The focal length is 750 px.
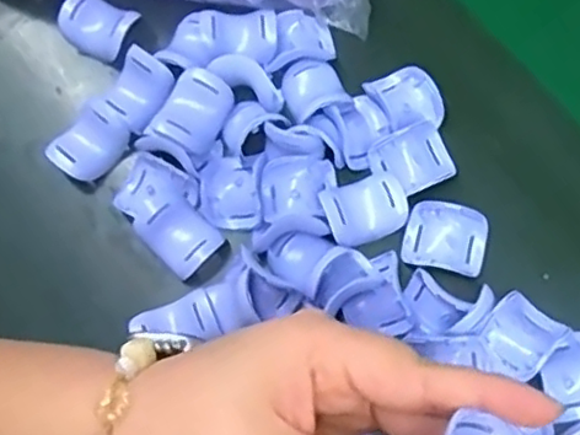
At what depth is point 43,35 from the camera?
0.42 metres

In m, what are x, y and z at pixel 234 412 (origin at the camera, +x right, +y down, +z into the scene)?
(-0.018, 0.063, 0.244)

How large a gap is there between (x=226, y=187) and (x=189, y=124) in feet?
0.12

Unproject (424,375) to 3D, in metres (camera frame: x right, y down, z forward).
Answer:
(0.043, 0.050, 0.236)

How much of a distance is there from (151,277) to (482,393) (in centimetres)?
19.0

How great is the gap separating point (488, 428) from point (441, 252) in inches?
4.79

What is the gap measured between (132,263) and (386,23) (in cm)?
17.8

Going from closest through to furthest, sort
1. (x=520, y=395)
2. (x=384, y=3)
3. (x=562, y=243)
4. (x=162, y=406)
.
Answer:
1. (x=520, y=395)
2. (x=162, y=406)
3. (x=562, y=243)
4. (x=384, y=3)

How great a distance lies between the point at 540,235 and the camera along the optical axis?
355mm

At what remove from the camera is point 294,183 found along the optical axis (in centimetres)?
36.0

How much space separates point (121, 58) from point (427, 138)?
0.17 m

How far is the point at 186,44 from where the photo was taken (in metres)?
0.39

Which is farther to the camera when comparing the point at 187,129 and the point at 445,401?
the point at 187,129

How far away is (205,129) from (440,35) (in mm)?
127

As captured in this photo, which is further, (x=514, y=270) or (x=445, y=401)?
(x=514, y=270)

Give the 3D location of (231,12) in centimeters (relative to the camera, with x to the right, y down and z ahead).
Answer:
(-3.0, -10.7, 39.3)

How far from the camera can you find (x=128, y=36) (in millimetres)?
394

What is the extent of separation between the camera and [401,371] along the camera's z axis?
23.7 centimetres

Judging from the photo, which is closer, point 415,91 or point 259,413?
point 259,413

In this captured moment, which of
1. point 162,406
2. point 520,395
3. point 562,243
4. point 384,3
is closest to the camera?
point 520,395

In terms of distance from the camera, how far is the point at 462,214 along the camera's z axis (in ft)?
1.14

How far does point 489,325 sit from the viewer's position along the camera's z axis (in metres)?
0.33

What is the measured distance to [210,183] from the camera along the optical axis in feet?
1.21
